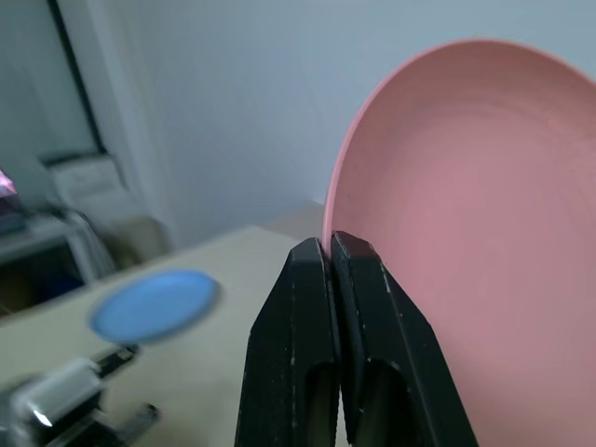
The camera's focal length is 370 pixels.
Question: How far back from the lens is pixel x=558, y=187? Reply in plain English.
Answer: As far as I can tell, pixel x=558, y=187 is 6.0 inches from the camera.

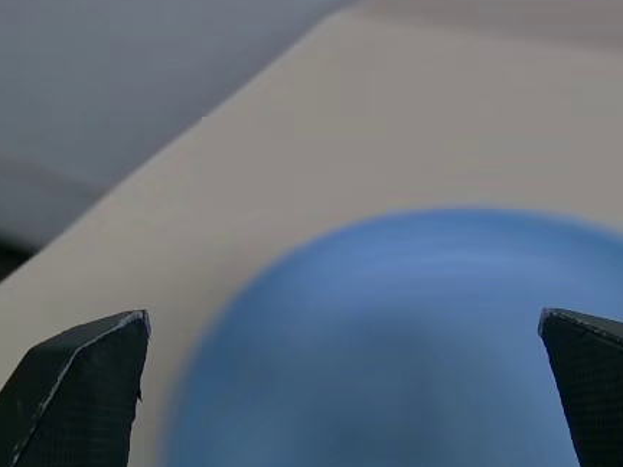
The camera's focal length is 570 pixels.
Question: How far back from the lens is pixel x=571, y=391? Reply in plain English.
Answer: As far as I can tell, pixel x=571, y=391 is 3.7 inches from the camera.

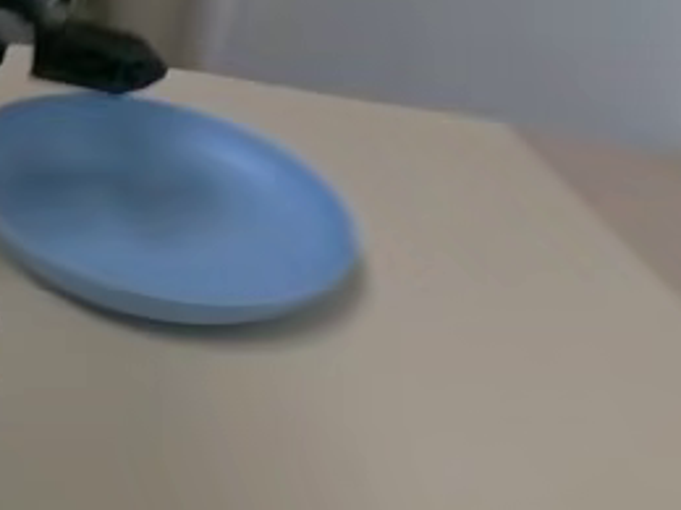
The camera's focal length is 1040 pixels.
Question: How far back from the lens is pixel x=278, y=197? Reply in plain English.
Answer: As far as I can tell, pixel x=278, y=197 is 22.3 inches from the camera.

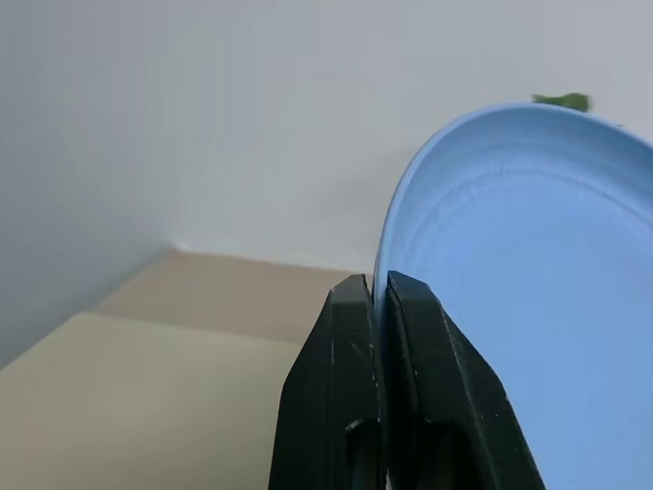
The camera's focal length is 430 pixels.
Question: How far back from the lens is pixel x=580, y=164? Reply in plain English.
Answer: As far as I can tell, pixel x=580, y=164 is 6.8 inches from the camera.

